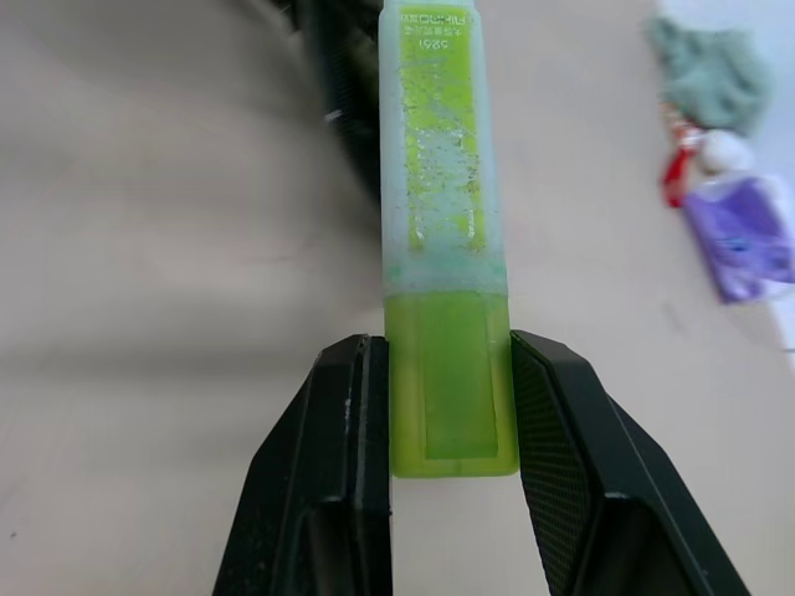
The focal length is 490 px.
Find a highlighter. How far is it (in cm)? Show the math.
Location: (437, 225)
Opposite edges: (383, 240), (502, 236)
Apparent span = √((502 − 383)² + (240 − 236)²) = 119 px
True span ≈ 2.4 cm
Depth = focal length × true span ÷ apparent span = 490 × 2.4 ÷ 119 = 9.9 cm
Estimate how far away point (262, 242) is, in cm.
22.8
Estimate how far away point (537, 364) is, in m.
0.079
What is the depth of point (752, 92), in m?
0.520
